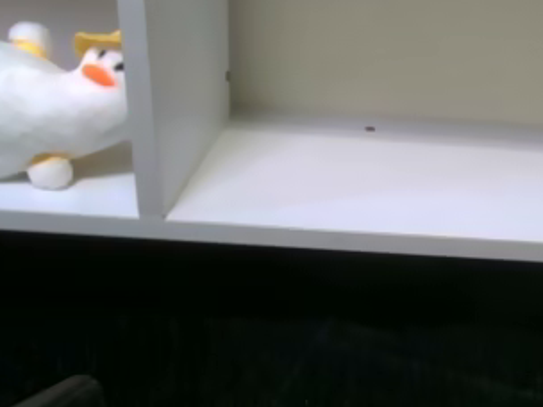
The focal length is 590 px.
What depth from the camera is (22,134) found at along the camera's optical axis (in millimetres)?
341

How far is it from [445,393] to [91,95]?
0.830ft

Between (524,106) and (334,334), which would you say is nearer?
(334,334)

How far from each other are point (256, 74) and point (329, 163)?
13.0 centimetres

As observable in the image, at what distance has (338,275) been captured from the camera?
418mm

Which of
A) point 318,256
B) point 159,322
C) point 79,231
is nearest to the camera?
point 79,231

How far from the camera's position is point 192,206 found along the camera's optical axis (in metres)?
0.334

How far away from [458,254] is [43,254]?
0.300 m

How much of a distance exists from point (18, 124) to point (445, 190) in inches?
9.45

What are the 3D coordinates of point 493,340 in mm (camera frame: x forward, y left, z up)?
(351, -140, -87)

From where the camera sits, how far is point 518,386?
315mm

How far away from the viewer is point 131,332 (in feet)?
1.232

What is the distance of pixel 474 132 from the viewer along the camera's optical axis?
443 mm

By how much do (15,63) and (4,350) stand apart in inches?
6.37

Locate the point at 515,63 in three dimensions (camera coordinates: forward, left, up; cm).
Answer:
(43.8, -19.2, 11.2)

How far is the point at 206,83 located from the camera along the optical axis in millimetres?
391

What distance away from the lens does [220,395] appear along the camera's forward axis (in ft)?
1.071

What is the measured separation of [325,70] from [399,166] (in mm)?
123

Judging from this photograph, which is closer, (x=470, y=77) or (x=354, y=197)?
(x=354, y=197)

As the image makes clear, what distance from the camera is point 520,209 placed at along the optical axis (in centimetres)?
32.8

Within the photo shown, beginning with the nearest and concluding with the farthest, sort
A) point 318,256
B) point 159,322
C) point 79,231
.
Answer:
1. point 79,231
2. point 159,322
3. point 318,256

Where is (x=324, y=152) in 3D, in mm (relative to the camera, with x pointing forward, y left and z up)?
(407, -38, 35)

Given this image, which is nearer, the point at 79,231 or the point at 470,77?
the point at 79,231
